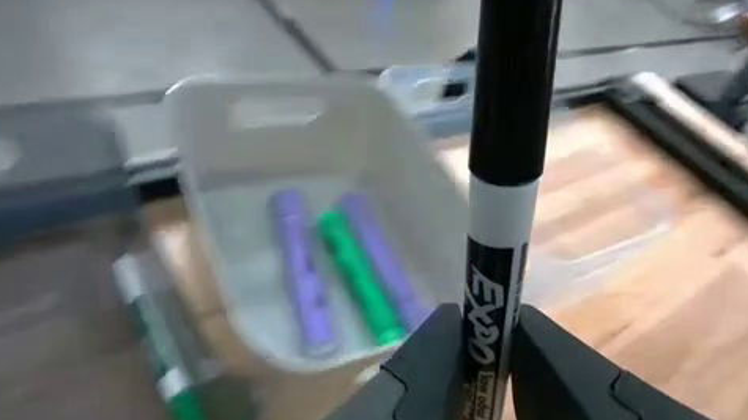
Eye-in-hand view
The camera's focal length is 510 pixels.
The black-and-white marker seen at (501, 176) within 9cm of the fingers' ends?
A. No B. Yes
B
